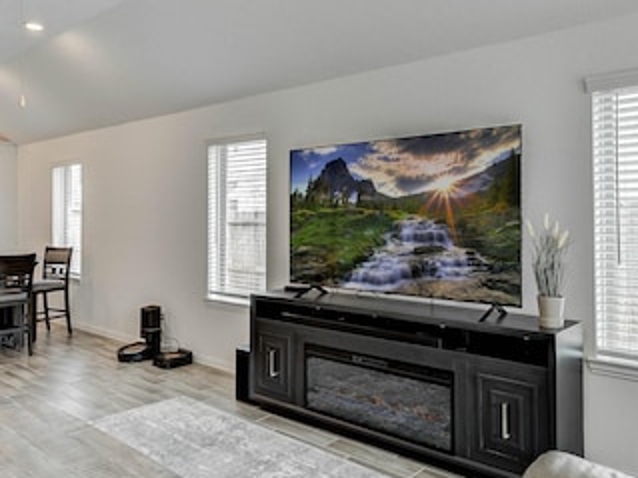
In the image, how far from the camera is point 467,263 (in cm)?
366

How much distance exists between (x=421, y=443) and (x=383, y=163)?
72.3 inches

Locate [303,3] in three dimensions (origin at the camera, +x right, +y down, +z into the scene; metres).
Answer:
(-0.10, -1.54, 3.64)

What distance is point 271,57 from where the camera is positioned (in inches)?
171

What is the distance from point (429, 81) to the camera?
3.88 meters

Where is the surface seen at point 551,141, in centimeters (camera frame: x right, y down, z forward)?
(136, -58, 334)

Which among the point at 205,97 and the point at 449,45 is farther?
the point at 205,97

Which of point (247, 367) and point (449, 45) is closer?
point (449, 45)

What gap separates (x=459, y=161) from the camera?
3.66 metres

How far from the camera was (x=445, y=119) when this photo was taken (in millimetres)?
3813

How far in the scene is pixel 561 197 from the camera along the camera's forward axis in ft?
10.9

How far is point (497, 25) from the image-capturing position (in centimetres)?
335

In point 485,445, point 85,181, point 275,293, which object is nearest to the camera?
point 485,445

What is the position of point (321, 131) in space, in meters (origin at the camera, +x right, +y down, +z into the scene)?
(0.02, -0.88, 4.56)

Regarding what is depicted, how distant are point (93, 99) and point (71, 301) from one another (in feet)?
9.19

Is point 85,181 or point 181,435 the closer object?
point 181,435

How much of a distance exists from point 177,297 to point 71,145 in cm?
297

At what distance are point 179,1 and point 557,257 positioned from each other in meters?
3.07

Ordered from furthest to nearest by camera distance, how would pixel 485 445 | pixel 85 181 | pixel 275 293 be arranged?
pixel 85 181 > pixel 275 293 > pixel 485 445

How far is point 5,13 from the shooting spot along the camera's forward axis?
4.54 metres

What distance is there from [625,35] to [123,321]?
18.9 feet

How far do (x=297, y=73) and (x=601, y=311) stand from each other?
2745 mm

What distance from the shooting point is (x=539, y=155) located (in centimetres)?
338
